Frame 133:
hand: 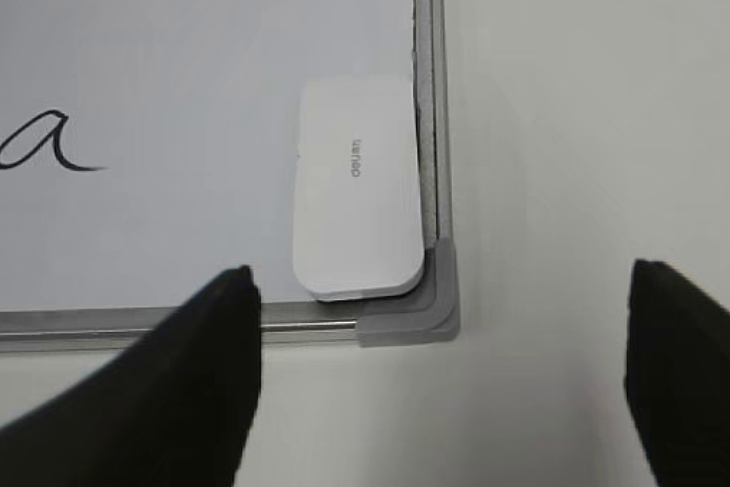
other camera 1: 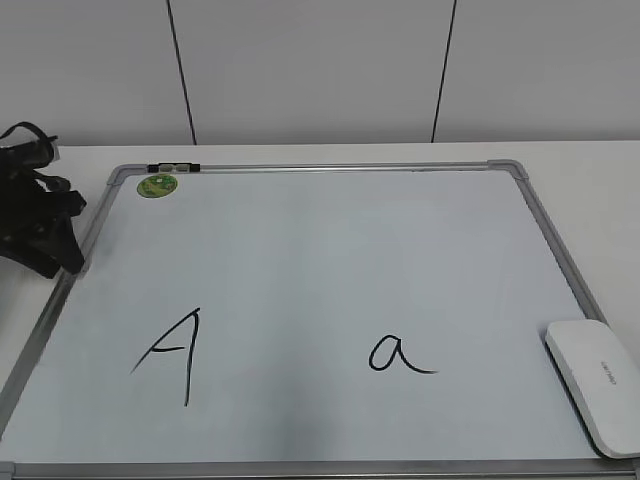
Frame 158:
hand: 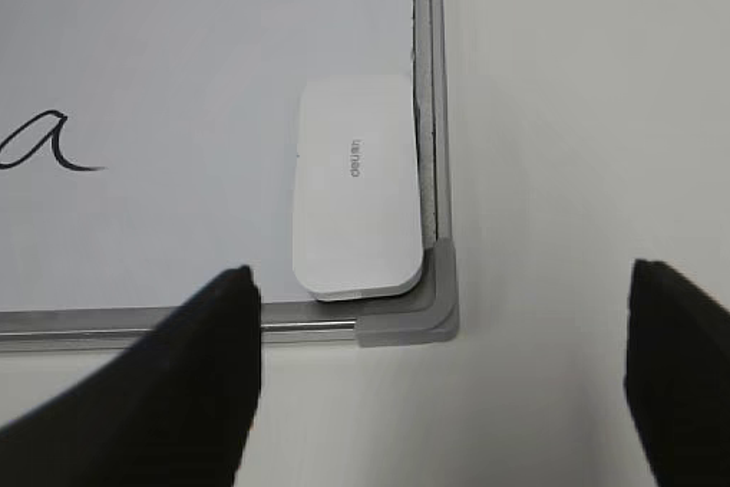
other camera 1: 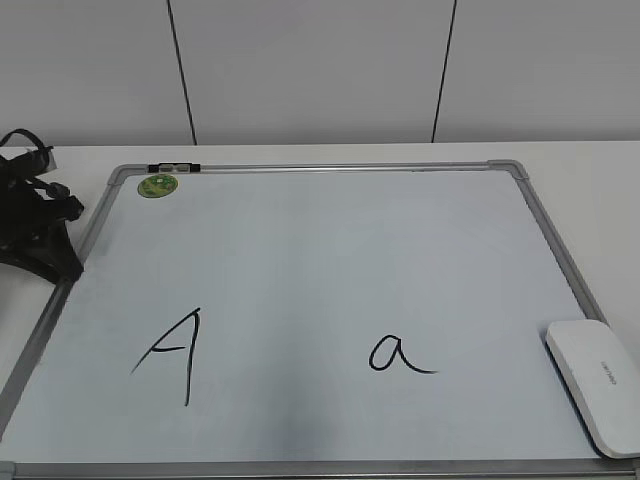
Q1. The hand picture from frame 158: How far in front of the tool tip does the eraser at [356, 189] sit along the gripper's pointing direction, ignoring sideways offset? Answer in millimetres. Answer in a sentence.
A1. Counting only the direction the gripper points, the eraser at [356, 189] is ahead of the jaw tips by 179 mm.

